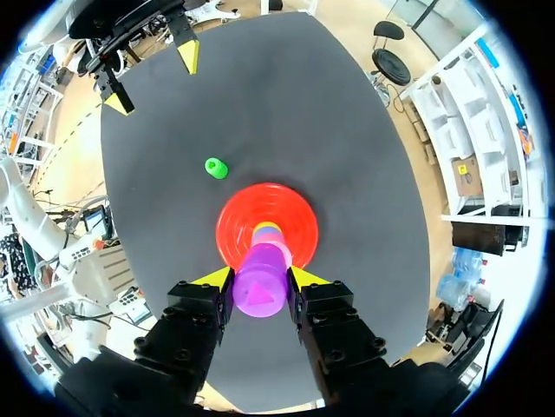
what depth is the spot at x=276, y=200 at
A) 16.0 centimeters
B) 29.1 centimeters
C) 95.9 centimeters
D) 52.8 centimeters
B) 29.1 centimeters
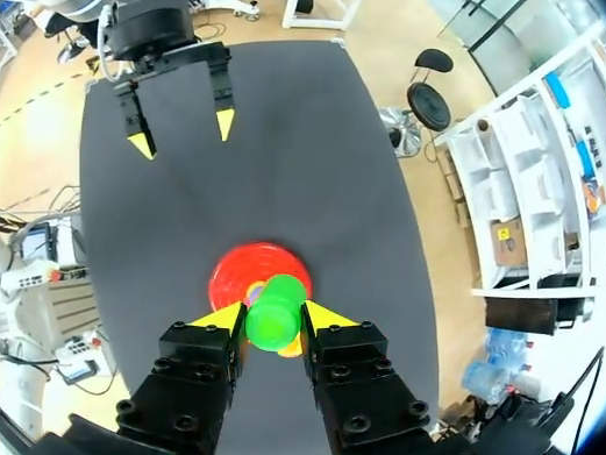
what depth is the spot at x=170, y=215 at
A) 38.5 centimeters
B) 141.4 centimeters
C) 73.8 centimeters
A) 38.5 centimeters
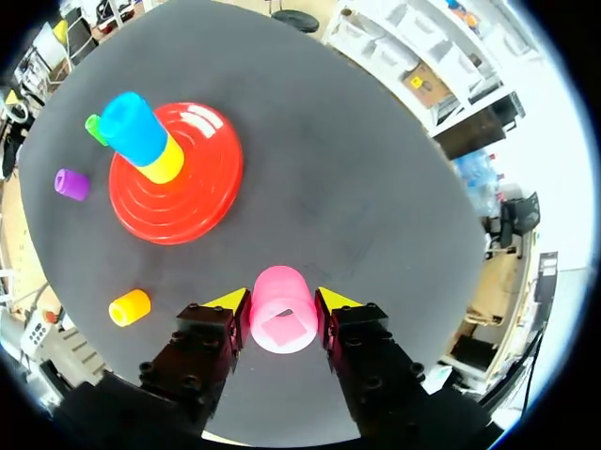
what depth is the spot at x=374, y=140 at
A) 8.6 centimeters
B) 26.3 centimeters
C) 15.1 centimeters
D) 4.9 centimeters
B) 26.3 centimeters
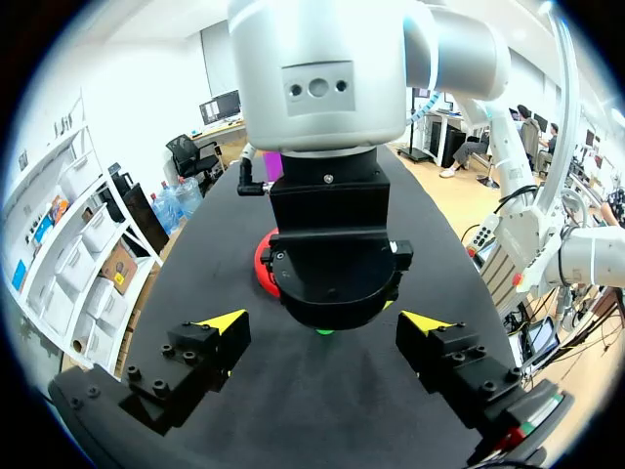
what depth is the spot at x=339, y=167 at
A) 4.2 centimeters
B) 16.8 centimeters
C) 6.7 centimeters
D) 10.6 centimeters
D) 10.6 centimeters
